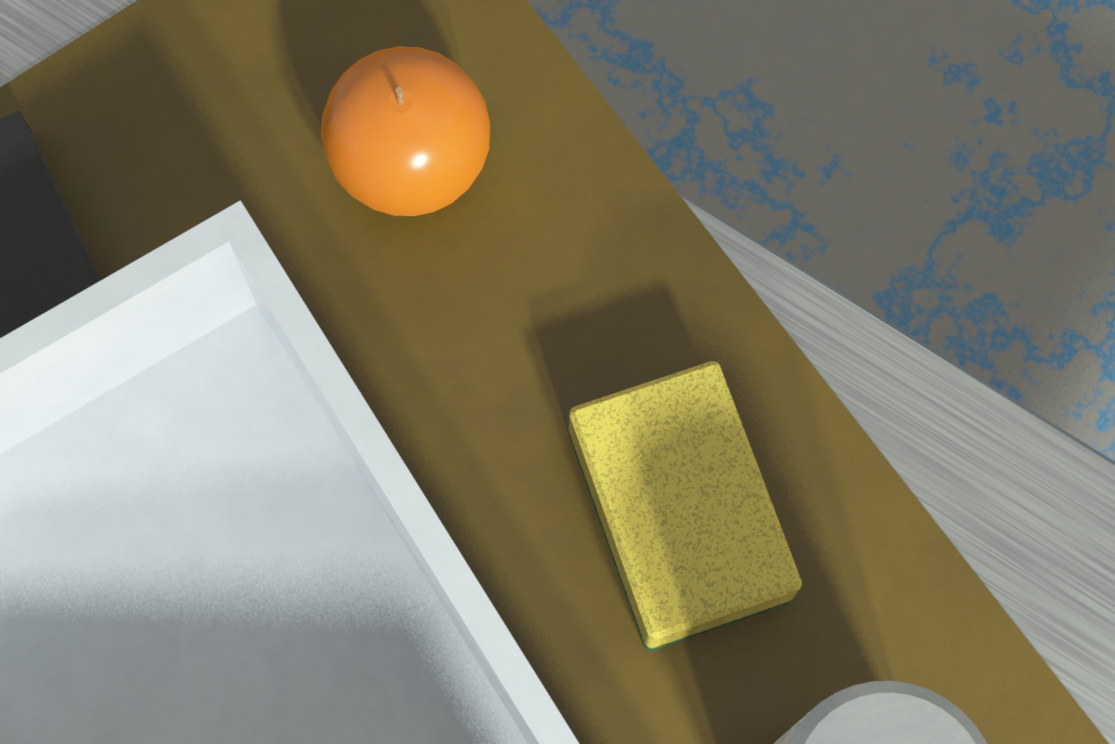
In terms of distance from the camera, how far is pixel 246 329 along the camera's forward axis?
77.6 centimetres

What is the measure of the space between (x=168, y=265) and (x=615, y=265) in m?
0.173

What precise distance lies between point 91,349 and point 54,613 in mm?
99

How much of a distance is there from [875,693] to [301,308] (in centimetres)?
23.0

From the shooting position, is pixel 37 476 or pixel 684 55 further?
pixel 684 55

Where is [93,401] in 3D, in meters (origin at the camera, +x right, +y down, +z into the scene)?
(-0.171, 0.011, 0.769)

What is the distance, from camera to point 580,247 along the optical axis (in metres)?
0.789

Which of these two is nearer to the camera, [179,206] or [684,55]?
[179,206]

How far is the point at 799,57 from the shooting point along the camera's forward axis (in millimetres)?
1531

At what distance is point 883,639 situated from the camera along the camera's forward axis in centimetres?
75.1

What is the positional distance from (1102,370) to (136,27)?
0.866 meters

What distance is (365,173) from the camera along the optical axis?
2.457 feet

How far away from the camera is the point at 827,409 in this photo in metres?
0.773

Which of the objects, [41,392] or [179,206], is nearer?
[41,392]

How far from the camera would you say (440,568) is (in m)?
0.680

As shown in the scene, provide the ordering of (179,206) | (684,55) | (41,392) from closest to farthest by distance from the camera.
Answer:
(41,392)
(179,206)
(684,55)

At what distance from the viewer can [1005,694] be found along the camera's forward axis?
0.746m

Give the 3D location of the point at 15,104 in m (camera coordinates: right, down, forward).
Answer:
(-0.209, -0.103, 0.803)

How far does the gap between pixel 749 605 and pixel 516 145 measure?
202 mm

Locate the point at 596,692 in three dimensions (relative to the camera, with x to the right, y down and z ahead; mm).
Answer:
(14, 114, 745)

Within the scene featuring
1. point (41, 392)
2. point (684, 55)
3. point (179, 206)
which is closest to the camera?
point (41, 392)

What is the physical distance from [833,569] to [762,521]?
4.5 centimetres

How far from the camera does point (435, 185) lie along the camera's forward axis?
2.466 ft
